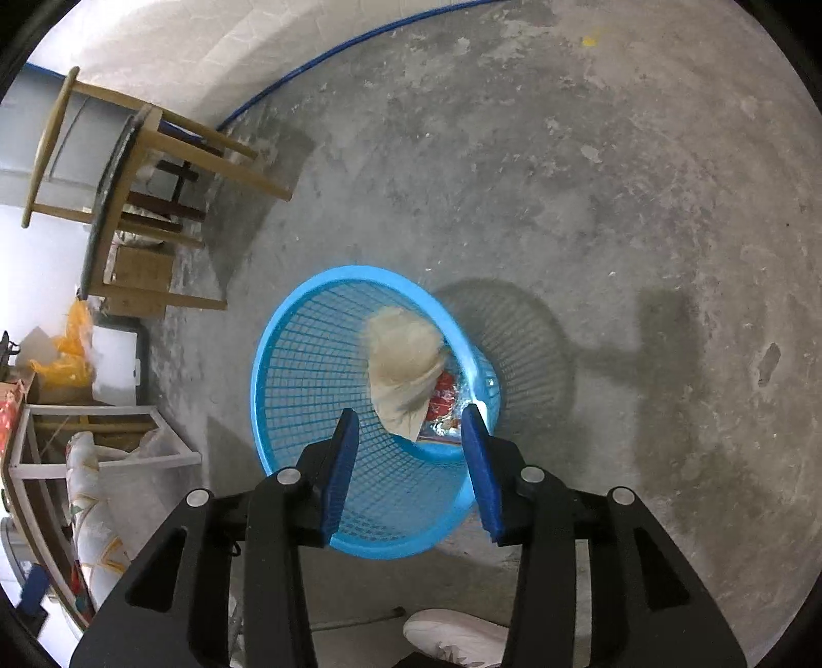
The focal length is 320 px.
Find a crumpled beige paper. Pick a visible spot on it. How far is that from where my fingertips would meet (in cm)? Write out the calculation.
Where the fingertips would meet: at (410, 428), depth ≈ 12.9 cm
Crumpled beige paper: at (406, 360), depth ≈ 36.6 cm
Ahead = object depth - fingertip depth = 36.6 - 12.9 = 23.7 cm
Right of the fingertips ≈ -0.2 cm
Down from the fingertips ≈ -1.4 cm
Total distance = √(ahead² + right² + down²) = √(23.7² + (-0.2)² + (-1.4)²) = 23.7 cm
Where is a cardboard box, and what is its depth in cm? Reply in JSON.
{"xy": [142, 280], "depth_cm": 92.6}
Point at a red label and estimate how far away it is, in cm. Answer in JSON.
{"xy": [445, 396], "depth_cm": 38.9}
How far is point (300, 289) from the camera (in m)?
0.269
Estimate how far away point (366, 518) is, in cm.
27.9
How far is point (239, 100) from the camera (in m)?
0.818
